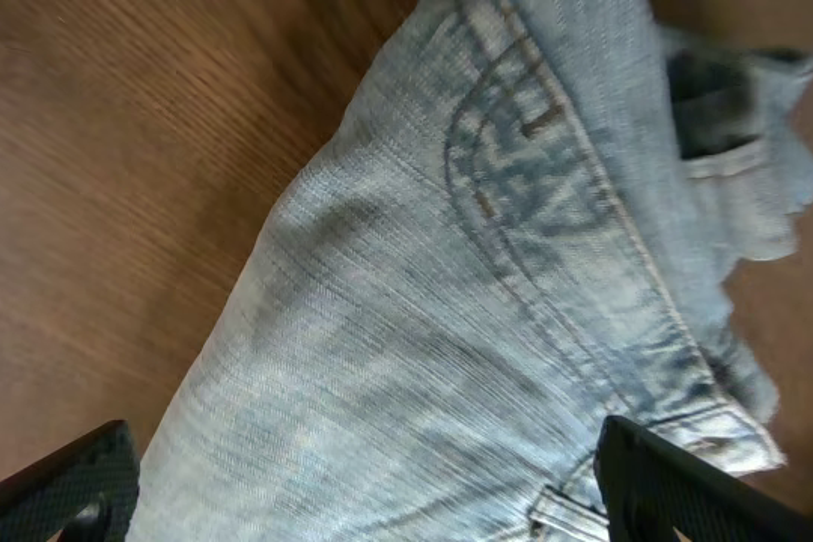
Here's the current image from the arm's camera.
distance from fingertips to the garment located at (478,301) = 5 cm
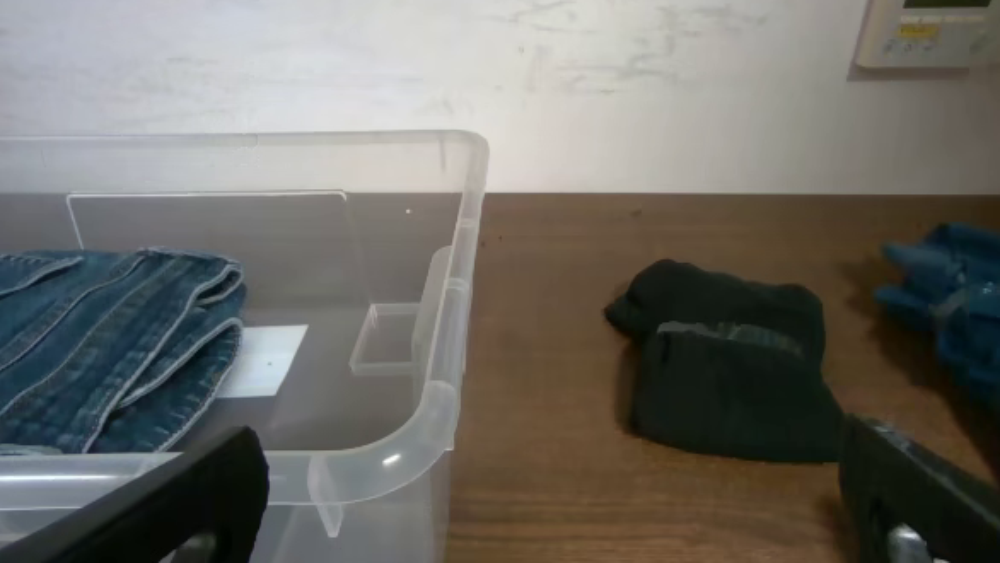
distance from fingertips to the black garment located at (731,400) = 24 cm
